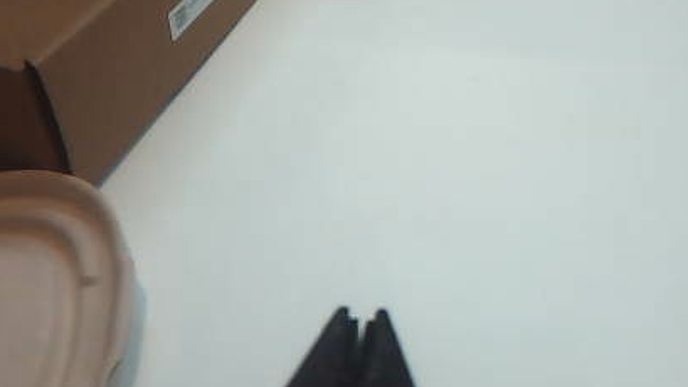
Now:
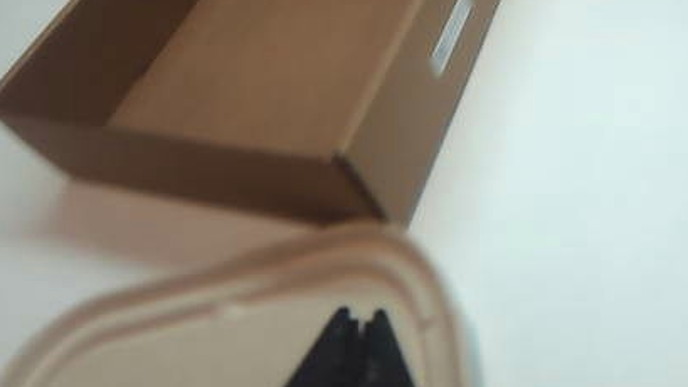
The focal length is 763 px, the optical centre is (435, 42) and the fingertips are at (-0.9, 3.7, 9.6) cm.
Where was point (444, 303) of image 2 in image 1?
[115, 259]
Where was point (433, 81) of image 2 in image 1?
[165, 40]
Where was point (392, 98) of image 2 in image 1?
[114, 34]
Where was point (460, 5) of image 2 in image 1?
out of view
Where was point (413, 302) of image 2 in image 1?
[78, 260]
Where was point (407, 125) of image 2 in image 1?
[124, 74]
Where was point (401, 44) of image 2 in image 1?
out of view
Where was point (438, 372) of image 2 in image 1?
[88, 331]
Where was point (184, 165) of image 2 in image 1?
out of view
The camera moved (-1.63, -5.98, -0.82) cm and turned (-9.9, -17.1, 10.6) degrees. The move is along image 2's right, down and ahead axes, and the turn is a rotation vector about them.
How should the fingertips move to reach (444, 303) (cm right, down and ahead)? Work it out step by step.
In image 1: (115, 259)
Lens distortion: small
Without the rotation = (115, 259) rotated by (9.9, 17.1, -10.6) degrees = (394, 141)
Parallax in y = 141 - 303 = -162 px
Pixels from centre = 141 - 42 = 99 px
Depth = (focal length × move down - pixels from centre × move ahead) / parallax = (763 × (-5.98) - 99 × (-0.82)) / (-162) = (-4562.74 - (-81.18)) / (-162) = -4481.56 / (-162) = 27.7 cm
Right of the camera = (x - centre x) × depth / focal length = (444 - 435) × 27.7 / 763 = 0.3 cm
Down from the camera = (y - centre y) × depth / focal length = (303 - 42) × 27.7 / 763 = 9.5 cm
From the fingertips = (right, down, depth) - fingertips = (0.3, 9.5, 27.7) - (-0.9, 3.7, 9.6) = (1.2, 5.8, 18.1) cm
Between the fingers? no
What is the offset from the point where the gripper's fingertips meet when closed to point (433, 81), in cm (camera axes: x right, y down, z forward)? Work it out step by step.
In image 1: (165, 40)
Lens distortion: small
Without the rotation = (165, 40) rotated by (9.9, 17.1, -10.6) degrees = (393, -62)
Parallax in y = -62 - 81 = -143 px
Pixels from centre = -62 - 42 = -104 px
Depth = (focal length × move down - pixels from centre × move ahead) / parallax = (763 × (-5.98) - (-104) × (-0.82)) / (-143) = (-4562.74 - 85.28) / (-143) = -4648.02 / (-143) = 32.5 cm
Right of the camera = (x - centre x) × depth / focal length = (433 - 435) × 32.5 / 763 = -0.1 cm
Down from the camera = (y - centre y) × depth / focal length = (81 - 42) × 32.5 / 763 = 1.7 cm
From the fingertips = (right, down, depth) - fingertips = (-0.1, 1.7, 32.5) - (-0.9, 3.7, 9.6) = (0.8, -2.0, 22.9) cm
Between the fingers? no
